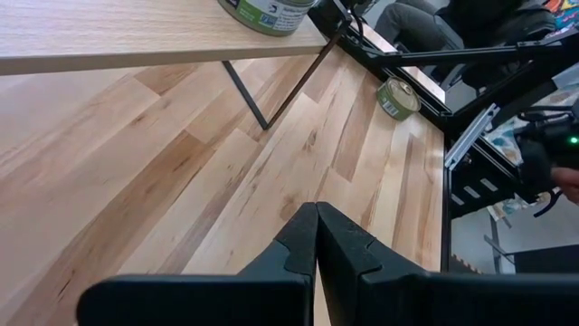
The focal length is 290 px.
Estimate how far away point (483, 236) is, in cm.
219.3
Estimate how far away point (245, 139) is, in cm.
37.0
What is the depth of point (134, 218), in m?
0.264
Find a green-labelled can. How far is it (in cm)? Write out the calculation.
Position in the image: (399, 100)
Opposite edges: (383, 84), (412, 113)
Size in the image = √((412 - 383)² + (113 - 84)²) = 41 px
True size ≈ 7.9 cm
Depth = focal length · true size / size in the image = 290 · 7.9 / 41 = 55.9 cm
